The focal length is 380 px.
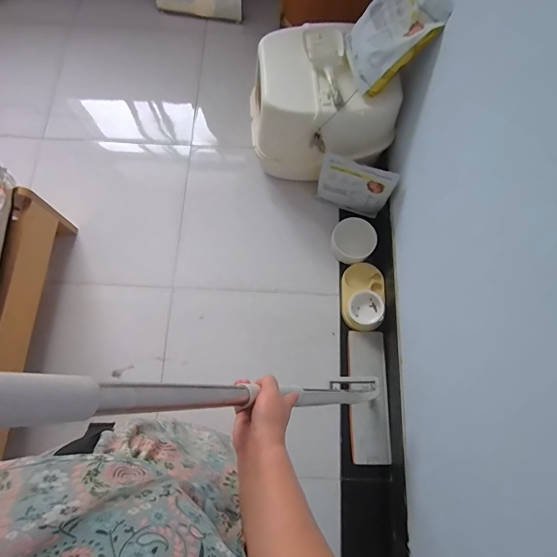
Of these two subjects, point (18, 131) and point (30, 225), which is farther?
point (18, 131)

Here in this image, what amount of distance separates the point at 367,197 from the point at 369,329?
467mm

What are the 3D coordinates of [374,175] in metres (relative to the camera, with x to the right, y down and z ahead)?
(0.320, -0.346, 1.256)

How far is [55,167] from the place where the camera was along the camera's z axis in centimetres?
151.1

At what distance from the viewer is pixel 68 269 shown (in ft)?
4.554

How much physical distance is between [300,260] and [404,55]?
0.738 metres

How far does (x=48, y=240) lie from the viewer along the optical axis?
1.247 meters

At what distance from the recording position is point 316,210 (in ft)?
4.829

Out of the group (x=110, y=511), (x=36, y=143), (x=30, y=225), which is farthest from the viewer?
(x=36, y=143)

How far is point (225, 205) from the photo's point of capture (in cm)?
151.2

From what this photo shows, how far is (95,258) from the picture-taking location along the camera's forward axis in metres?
1.424

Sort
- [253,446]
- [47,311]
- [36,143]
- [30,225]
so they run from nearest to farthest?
[253,446] < [30,225] < [47,311] < [36,143]

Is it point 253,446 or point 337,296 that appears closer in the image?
point 253,446

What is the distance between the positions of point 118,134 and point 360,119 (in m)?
1.712

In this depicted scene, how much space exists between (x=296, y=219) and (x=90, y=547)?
1.342 meters

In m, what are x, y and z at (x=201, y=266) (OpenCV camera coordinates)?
(-0.296, -0.046, 1.451)

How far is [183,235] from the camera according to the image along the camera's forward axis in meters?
1.476

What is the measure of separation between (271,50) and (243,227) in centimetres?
61.6

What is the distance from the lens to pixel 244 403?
45.3 cm

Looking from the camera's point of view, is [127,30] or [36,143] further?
[127,30]

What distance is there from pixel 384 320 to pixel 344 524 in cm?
65.8

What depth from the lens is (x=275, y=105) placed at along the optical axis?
120.6 cm

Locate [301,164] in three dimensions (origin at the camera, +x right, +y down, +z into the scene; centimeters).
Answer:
(8.3, -41.3, 135.9)
